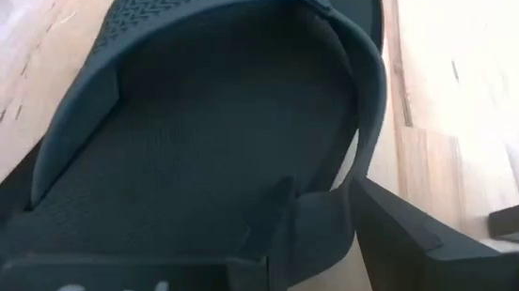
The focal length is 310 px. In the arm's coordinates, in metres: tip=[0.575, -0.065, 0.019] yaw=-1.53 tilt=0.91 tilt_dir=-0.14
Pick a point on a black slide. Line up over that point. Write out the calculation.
Black slide: pixel (167, 196)
Spot straight below the gripper: (314, 203)
Offset right in the image ≈ -0.052 m
Offset up in the image ≈ -0.008 m (as if seen from straight overhead; perspective puts the point's pixel above the landing spot)
Image right, in the arm's axes = (cos(yaw), sin(yaw)) = (cos(-1.53), sin(-1.53)) = (0.041, -0.999)
Image up, in the arm's axes = (-sin(yaw), cos(yaw)) = (0.999, 0.041)
Move = offset right · image right + offset up · image up = -0.052 · (0.041, -0.999) + (-0.008) · (0.999, 0.041) = (-0.010, 0.052) m
Target = tip + move = (0.575, -0.065) + (-0.010, 0.052) = (0.565, -0.013) m
Length of the move = √((-0.010)² + 0.052²) = 0.053 m
Lined up already (within 0.02 m)? 0.053 ≥ 0.02, so no
